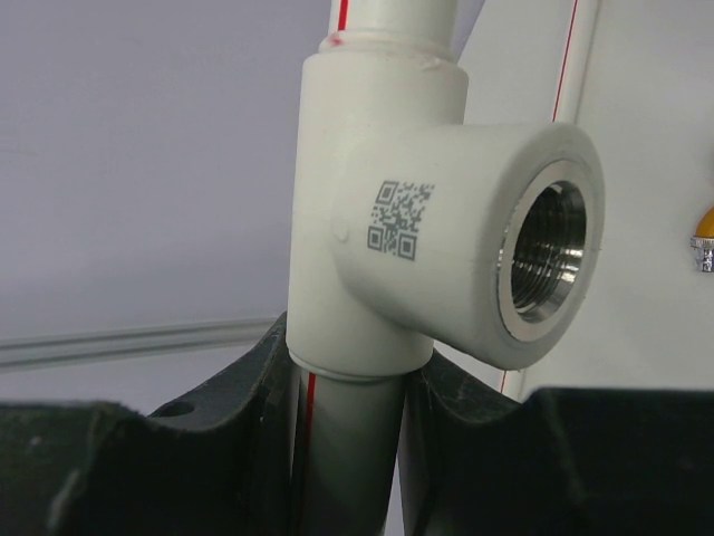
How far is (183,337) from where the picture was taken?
63.6cm

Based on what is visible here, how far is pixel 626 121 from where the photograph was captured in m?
0.40

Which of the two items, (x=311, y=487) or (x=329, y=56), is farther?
(x=311, y=487)

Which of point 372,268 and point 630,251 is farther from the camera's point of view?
point 630,251

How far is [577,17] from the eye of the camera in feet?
1.42

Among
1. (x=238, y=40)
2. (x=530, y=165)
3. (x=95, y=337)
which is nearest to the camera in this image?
(x=530, y=165)

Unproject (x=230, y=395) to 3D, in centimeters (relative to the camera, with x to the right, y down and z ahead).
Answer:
(-2.3, 2.3, 7.9)

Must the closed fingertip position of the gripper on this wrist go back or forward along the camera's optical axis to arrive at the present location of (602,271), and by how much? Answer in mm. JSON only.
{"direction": "forward", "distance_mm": 274}

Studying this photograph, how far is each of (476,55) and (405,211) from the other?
55.6 cm

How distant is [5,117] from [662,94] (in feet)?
1.92

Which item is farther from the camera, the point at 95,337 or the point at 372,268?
the point at 95,337

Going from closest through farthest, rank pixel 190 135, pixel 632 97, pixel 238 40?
1. pixel 632 97
2. pixel 238 40
3. pixel 190 135

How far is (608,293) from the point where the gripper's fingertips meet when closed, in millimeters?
365

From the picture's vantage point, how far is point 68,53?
38.3 cm

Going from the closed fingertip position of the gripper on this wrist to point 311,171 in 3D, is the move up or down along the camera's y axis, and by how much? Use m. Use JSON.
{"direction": "up", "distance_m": 0.039}

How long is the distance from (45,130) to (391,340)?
46.4 cm

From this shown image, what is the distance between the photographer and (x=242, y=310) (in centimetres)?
68.1

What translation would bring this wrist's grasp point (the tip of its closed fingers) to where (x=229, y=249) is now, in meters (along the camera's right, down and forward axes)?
(-0.172, -0.047, 0.447)

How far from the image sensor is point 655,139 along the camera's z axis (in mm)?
383

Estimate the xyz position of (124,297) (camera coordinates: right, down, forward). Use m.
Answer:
(-0.303, 0.035, 0.565)

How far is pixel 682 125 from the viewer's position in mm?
366

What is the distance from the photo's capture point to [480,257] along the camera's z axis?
0.216 feet

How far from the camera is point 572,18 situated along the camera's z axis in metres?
0.44

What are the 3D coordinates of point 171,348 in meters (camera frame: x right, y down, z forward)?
(-0.269, 0.113, 0.628)

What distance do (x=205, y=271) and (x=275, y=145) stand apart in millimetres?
201

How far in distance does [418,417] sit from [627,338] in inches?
15.59

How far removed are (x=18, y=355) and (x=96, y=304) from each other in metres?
0.10
